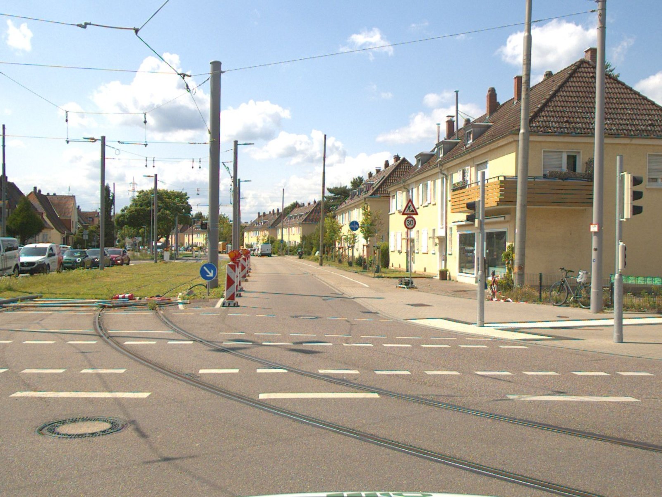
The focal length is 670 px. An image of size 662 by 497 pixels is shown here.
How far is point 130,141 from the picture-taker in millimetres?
26222

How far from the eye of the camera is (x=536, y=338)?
13.3 metres

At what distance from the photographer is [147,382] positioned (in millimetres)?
7830

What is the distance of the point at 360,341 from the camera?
12.3 meters

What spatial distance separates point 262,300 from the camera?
21.8 metres

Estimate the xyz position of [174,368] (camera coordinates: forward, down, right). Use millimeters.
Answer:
(8859, 1507, -2066)

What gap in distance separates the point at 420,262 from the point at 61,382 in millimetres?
38137

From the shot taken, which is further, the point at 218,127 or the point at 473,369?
the point at 218,127

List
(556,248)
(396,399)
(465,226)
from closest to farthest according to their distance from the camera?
(396,399)
(556,248)
(465,226)

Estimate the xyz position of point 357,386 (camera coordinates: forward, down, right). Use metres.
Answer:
(7.68, 1.51, 0.31)

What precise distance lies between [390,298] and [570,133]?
1105 centimetres

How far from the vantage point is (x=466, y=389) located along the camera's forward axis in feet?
25.3

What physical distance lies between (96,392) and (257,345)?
4234 mm

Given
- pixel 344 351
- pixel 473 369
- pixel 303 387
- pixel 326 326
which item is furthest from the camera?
pixel 326 326

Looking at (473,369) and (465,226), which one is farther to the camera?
(465,226)

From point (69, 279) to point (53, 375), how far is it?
1066 inches

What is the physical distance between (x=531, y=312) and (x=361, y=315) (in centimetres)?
475

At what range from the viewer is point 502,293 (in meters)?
22.8

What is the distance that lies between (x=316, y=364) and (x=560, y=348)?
16.7 feet

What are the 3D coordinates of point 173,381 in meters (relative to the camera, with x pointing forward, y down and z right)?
(7.89, 1.48, -1.85)

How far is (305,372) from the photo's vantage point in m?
8.73

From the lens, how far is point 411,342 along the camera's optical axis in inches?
482

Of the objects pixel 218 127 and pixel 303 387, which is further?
pixel 218 127
